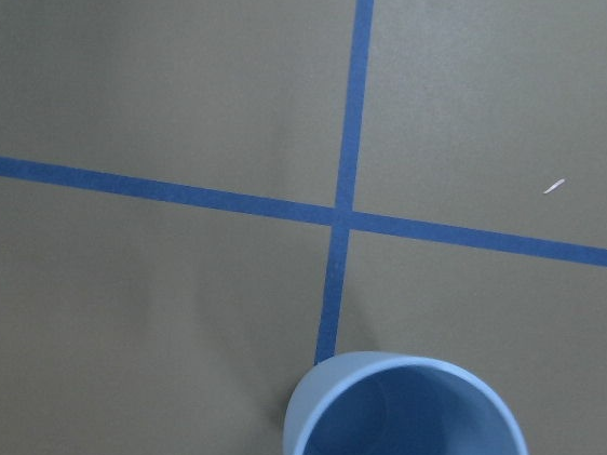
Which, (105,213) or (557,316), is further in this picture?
(557,316)

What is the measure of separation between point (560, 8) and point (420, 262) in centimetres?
17.5

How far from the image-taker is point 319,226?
0.268 metres

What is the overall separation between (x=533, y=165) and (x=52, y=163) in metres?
0.260

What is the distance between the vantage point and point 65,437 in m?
0.240

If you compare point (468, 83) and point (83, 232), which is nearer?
point (83, 232)

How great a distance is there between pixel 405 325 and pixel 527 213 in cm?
9.5

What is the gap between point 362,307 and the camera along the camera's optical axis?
0.266m

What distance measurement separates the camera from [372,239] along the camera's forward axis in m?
0.271

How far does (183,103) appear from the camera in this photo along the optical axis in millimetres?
268

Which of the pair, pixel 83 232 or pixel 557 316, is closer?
pixel 83 232

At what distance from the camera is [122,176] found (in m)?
0.259

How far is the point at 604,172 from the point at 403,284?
0.137 metres

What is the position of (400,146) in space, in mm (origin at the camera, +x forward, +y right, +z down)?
(279, 53, -45)

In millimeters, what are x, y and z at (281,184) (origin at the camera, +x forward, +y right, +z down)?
(269, -12, -23)

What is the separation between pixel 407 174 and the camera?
0.912 feet

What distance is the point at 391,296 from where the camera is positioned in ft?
0.881

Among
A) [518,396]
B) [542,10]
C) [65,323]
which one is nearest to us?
[65,323]

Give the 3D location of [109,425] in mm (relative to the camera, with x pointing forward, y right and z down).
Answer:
(243, -95, 97)

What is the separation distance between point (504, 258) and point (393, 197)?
2.78 inches

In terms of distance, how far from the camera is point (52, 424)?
0.788ft

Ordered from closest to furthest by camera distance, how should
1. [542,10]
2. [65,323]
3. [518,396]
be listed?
[65,323] < [518,396] < [542,10]

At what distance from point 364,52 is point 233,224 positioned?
0.121 meters
